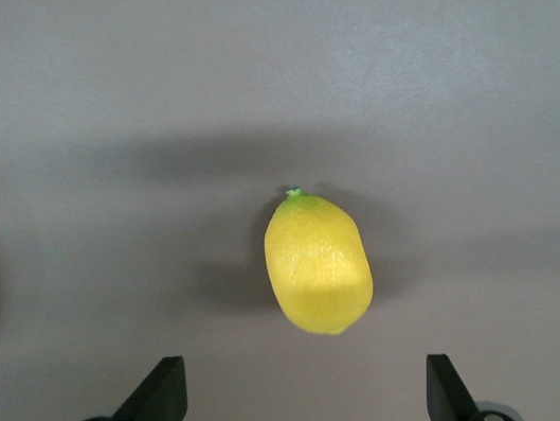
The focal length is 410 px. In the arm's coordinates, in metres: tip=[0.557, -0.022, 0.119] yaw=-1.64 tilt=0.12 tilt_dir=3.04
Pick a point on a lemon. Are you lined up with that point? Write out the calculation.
Lemon: pixel (319, 266)
Where the gripper would land: (313, 294)
Offset right in the picture ≈ 0.003 m
Offset up in the picture ≈ 0.015 m
Picture right, in the arm's axes = (cos(yaw), sin(yaw)) = (cos(-1.64), sin(-1.64)) = (-0.069, -0.998)
Picture up, in the arm's axes = (-sin(yaw), cos(yaw)) = (0.998, -0.069)
Move = offset right * picture right + offset up * picture up = 0.003 * (-0.069, -0.998) + 0.015 * (0.998, -0.069) = (0.015, -0.004) m
Target = tip + move = (0.557, -0.022) + (0.015, -0.004) = (0.572, -0.026) m
Distance to move = sqrt(0.015^2 + (-0.004)^2) = 0.016 m
Lined up (within 0.02 m)? 0.016 < 0.02, so yes
